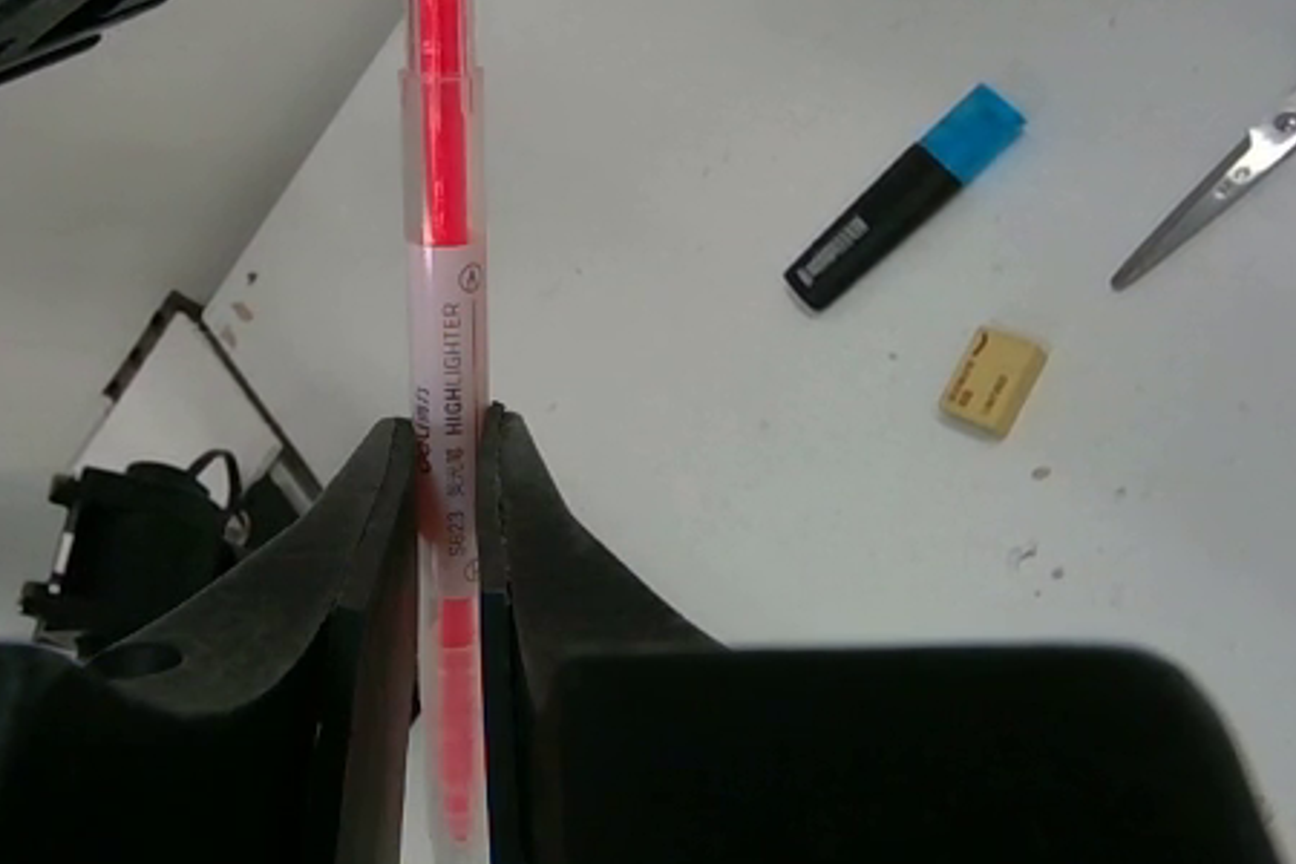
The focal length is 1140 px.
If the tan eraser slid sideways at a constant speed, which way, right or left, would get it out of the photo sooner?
right
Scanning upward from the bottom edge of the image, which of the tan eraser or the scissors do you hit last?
the scissors
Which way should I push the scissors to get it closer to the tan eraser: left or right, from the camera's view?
left
